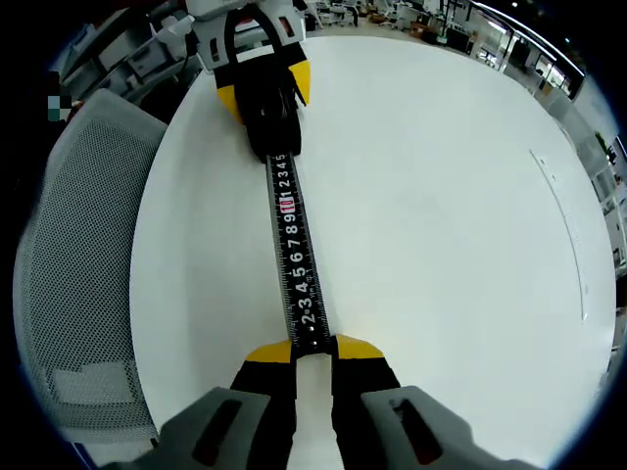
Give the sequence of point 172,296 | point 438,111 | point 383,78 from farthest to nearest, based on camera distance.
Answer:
point 383,78 > point 438,111 > point 172,296

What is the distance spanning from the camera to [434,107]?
197 mm

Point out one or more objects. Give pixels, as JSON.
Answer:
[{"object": "grey mesh chair", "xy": [89, 255]}]

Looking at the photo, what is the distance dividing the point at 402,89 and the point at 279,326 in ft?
1.03

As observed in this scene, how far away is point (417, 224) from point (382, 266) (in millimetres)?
45

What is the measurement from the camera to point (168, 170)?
0.625 ft

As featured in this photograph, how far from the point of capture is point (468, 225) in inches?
5.62

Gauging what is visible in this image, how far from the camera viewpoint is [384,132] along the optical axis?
0.591ft

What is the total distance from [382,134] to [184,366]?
27.8cm

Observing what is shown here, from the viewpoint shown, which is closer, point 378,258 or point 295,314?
point 295,314

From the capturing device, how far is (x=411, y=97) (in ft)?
0.67

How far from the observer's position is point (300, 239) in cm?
13.8

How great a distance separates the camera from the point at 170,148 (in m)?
0.21

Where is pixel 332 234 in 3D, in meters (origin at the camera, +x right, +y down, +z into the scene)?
(0.012, -0.006, 0.149)

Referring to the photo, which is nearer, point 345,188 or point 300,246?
point 300,246

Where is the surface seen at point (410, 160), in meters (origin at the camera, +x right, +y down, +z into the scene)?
(0.088, -0.076, 0.167)

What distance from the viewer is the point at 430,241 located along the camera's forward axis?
0.464 ft

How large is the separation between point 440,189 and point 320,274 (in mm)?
128
